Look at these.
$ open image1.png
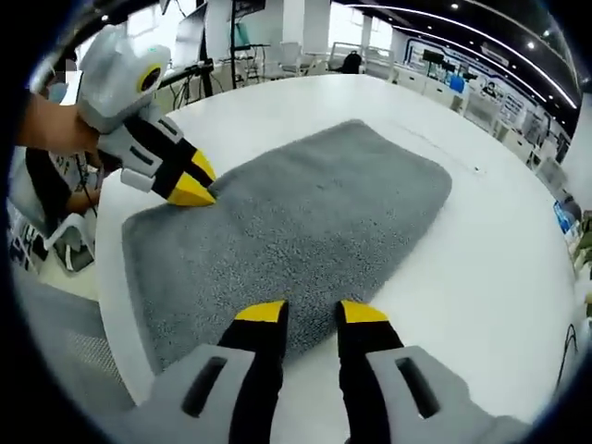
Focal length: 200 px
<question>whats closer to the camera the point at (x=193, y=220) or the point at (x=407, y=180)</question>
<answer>the point at (x=193, y=220)</answer>
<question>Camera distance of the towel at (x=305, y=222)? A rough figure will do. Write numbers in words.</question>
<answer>sixteen centimetres</answer>
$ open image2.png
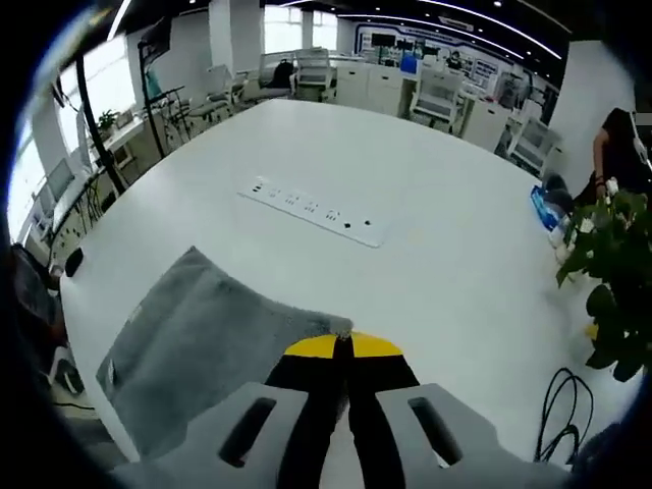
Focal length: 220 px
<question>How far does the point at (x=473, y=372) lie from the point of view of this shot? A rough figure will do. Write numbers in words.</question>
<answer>twenty centimetres</answer>
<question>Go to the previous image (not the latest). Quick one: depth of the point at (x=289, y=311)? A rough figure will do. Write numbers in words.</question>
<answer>eleven centimetres</answer>
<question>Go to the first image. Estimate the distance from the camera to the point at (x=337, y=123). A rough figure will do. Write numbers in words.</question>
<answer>thirty-three centimetres</answer>
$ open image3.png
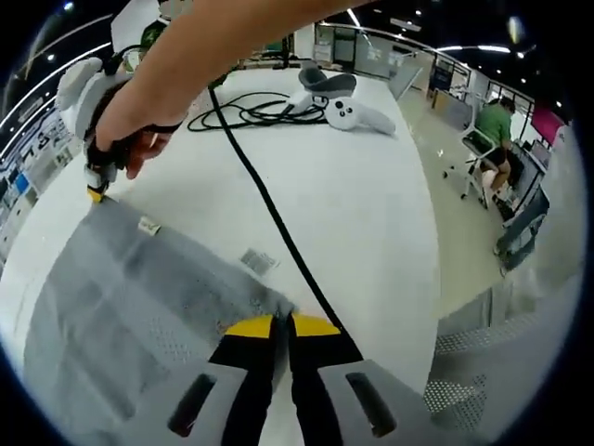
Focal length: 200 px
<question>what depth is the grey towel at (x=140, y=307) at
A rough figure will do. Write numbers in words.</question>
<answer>twelve centimetres</answer>
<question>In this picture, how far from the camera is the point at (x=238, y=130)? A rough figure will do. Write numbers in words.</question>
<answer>thirty-two centimetres</answer>
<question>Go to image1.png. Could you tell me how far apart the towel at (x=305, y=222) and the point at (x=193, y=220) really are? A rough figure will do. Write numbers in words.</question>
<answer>ten centimetres</answer>
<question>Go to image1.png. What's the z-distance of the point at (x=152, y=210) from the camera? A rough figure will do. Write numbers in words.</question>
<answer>sixteen centimetres</answer>
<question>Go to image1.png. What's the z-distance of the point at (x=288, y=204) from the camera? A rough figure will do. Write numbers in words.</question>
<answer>seventeen centimetres</answer>
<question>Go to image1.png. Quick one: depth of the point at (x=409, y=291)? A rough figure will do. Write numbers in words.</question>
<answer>fourteen centimetres</answer>
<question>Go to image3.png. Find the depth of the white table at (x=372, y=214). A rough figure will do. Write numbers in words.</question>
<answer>nineteen centimetres</answer>
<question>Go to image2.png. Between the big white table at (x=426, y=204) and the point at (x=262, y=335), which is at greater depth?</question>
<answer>the big white table at (x=426, y=204)</answer>
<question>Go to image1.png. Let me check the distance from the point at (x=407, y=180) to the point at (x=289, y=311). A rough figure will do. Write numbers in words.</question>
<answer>eighteen centimetres</answer>
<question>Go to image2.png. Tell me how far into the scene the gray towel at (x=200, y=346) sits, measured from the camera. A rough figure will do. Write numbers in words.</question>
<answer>twenty-one centimetres</answer>
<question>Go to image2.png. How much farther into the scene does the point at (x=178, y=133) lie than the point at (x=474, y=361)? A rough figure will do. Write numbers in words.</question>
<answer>one hundred ninety-three centimetres</answer>
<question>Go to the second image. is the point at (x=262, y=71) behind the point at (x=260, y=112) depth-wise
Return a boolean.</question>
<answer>true</answer>
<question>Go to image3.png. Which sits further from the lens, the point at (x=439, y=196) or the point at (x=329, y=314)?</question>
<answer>the point at (x=439, y=196)</answer>
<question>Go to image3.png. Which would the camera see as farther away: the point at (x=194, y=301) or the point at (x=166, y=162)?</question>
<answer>the point at (x=166, y=162)</answer>
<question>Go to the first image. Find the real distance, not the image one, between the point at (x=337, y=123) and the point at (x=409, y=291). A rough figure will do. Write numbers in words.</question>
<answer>thirty centimetres</answer>
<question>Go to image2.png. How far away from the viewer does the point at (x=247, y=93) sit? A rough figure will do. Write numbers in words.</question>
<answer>two hundred thirty-four centimetres</answer>
